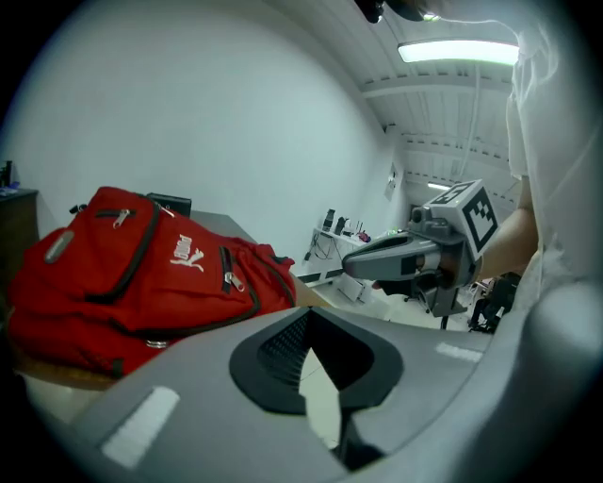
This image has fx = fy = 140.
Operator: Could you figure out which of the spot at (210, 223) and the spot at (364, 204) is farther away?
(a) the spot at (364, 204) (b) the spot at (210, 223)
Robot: (a)
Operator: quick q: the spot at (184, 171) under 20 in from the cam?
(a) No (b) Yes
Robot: (a)
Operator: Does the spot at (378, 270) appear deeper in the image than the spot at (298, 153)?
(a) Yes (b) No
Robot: (b)
